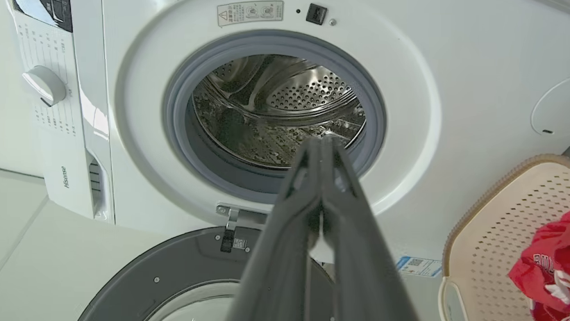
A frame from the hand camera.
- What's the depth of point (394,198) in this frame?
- 24.4 inches
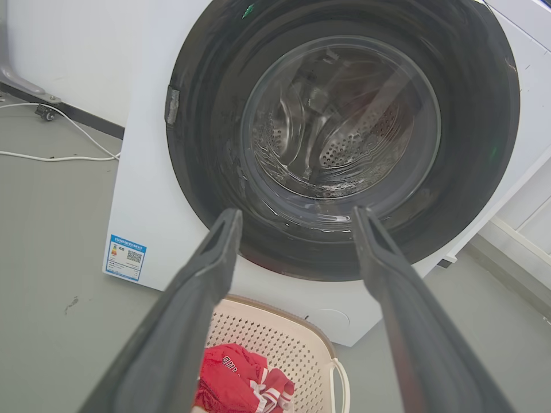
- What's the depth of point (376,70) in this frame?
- 15.3 inches
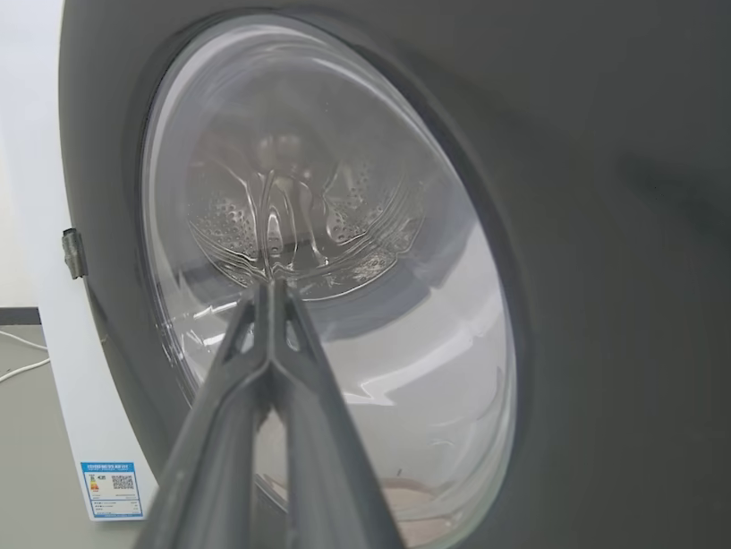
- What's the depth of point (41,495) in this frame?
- 24.1 inches
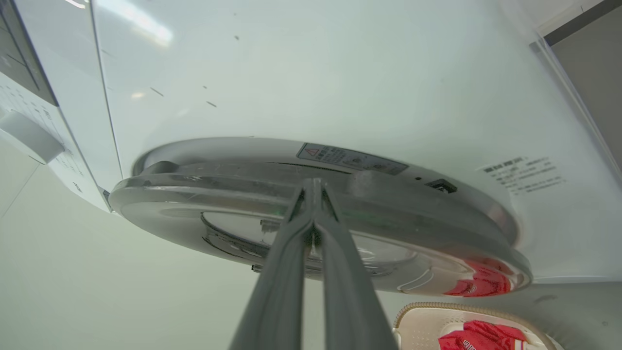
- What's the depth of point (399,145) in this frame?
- 5.8 inches
